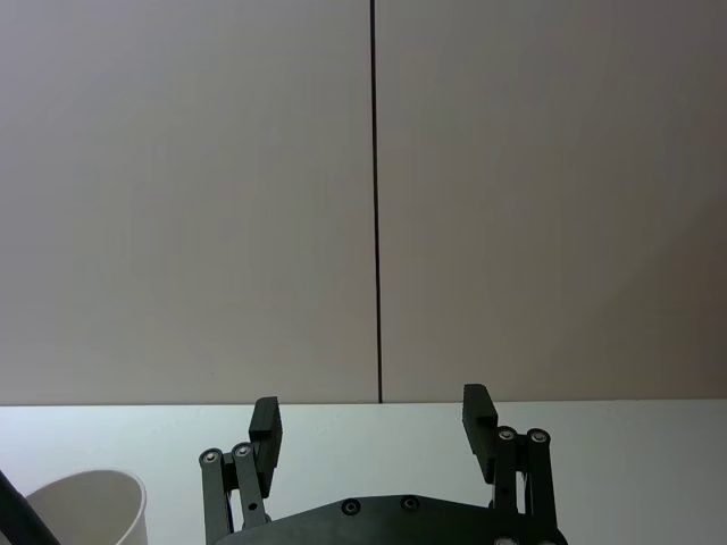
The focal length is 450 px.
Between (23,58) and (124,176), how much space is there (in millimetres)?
142

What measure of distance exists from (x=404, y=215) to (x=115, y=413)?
436mm

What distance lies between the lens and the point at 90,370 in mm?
560

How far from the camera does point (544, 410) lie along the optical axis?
525 mm

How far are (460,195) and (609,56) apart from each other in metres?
0.187

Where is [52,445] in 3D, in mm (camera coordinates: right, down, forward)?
(-352, 198, 507)

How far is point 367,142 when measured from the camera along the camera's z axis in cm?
45.4

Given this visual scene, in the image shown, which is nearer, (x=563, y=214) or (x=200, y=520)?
(x=200, y=520)

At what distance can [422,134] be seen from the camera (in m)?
0.450

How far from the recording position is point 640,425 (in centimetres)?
49.5

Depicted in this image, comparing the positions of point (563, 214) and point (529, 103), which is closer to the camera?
point (529, 103)

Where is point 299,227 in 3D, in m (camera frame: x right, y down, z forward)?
(-0.066, -0.049, 0.487)

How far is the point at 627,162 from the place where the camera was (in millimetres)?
449

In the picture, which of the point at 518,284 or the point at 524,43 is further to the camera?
the point at 518,284

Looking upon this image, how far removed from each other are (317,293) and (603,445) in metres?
0.348

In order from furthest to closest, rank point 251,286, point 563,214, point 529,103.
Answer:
point 251,286
point 563,214
point 529,103

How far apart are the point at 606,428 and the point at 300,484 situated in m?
0.337

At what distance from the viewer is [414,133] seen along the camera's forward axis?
0.450 meters

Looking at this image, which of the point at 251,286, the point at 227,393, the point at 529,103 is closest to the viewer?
the point at 529,103

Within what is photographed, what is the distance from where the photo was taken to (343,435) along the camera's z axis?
0.500 meters

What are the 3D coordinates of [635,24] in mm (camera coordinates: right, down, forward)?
(254, -230, 409)

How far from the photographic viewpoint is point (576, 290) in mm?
495

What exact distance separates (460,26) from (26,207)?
1.633 feet
